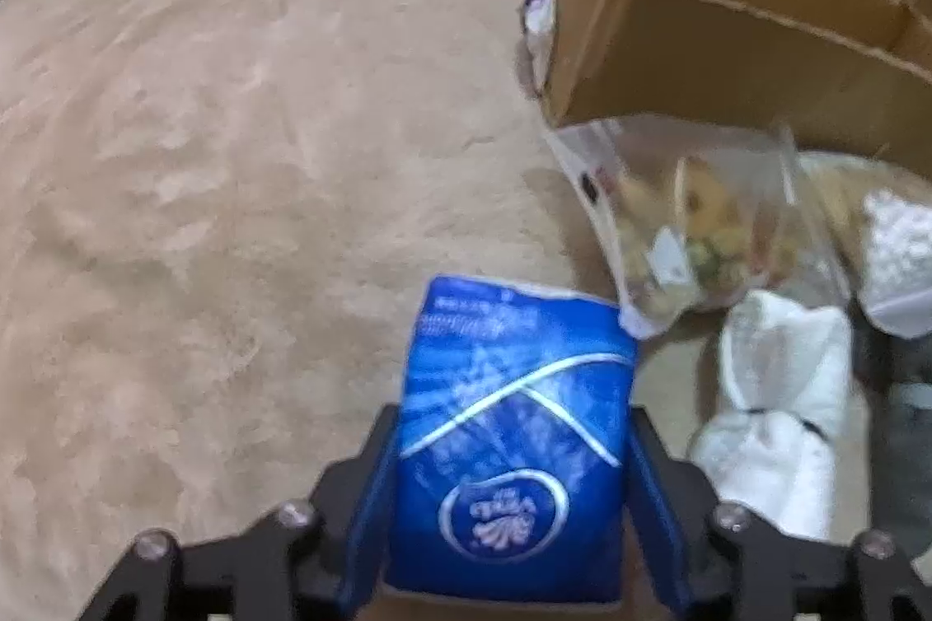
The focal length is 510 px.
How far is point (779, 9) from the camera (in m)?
0.224
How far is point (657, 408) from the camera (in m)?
0.136
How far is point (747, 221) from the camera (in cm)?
12.6
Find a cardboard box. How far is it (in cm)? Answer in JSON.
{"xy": [690, 13], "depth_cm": 11.6}
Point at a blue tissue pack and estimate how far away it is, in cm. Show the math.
Position in the image: (516, 378)
Endpoints: (399, 432), (623, 452)
Span in the image = √((623 - 399)² + (452 - 432)²) = 225 px
True span ≈ 4.9 cm
Depth = focal length × true span / span in the image = 510 × 4.9 / 225 = 11.1 cm
